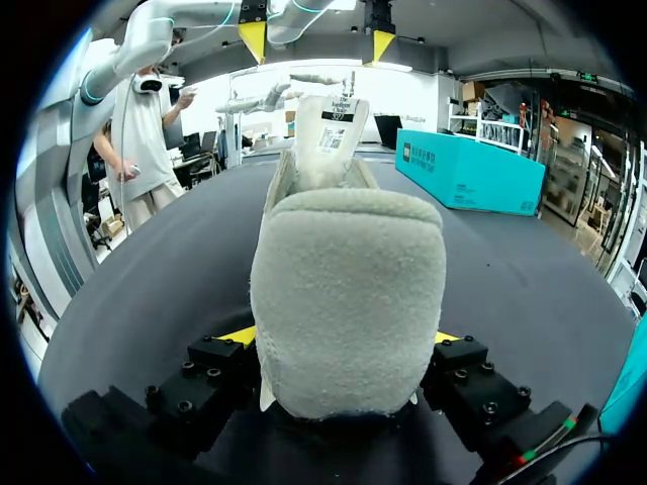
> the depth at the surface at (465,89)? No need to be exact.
The camera is 299 cm from the surface at (465,89).
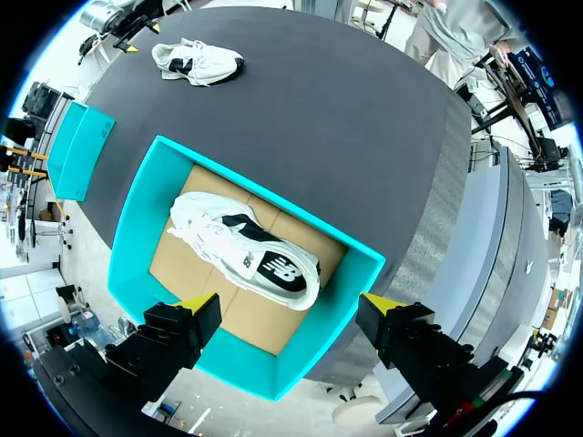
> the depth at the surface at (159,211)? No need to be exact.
The camera is 32 cm from the surface at (159,211).
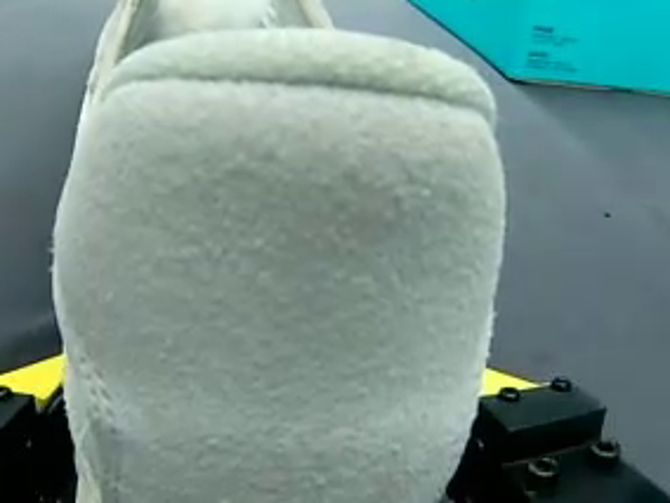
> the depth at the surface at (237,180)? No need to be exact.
The camera is 5 cm from the surface at (237,180).
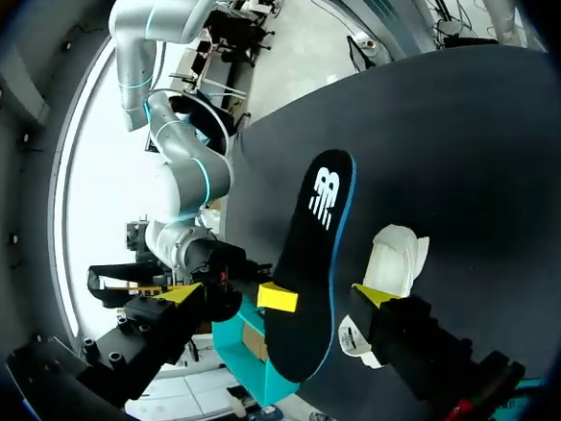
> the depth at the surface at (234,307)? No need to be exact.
The camera is 26 cm from the surface at (234,307).
